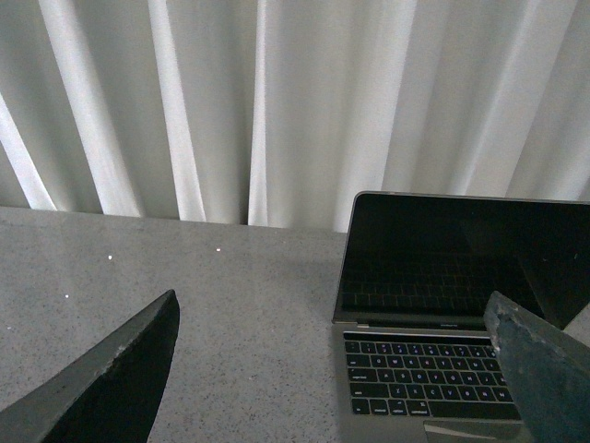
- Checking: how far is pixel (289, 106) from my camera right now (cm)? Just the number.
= 53.7
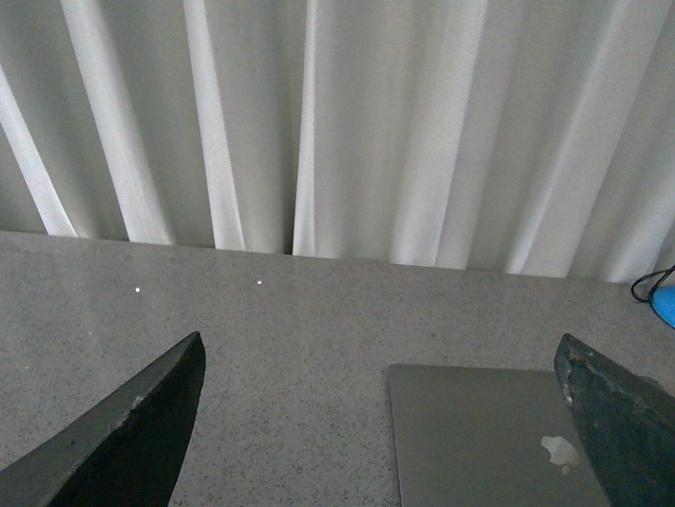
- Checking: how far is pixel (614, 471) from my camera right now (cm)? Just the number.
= 8.0
